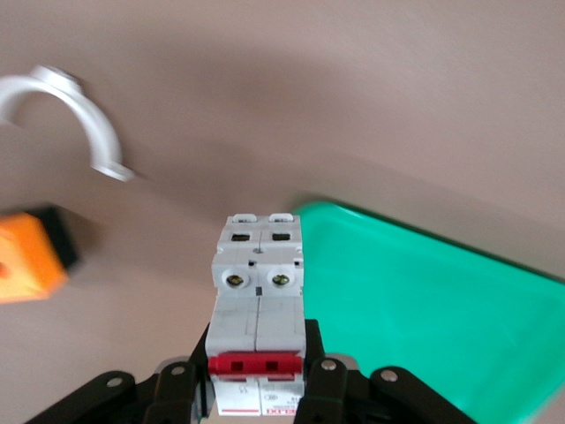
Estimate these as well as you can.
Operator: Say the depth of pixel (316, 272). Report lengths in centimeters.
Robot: 37.0cm
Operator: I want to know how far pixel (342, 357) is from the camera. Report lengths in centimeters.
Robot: 12.8cm
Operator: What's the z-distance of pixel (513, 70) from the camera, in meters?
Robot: 0.273m
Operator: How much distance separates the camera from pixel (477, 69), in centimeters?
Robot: 27.6cm
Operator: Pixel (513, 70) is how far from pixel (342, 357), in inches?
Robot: 10.9in
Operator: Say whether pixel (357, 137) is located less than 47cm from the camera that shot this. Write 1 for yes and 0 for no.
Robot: 1
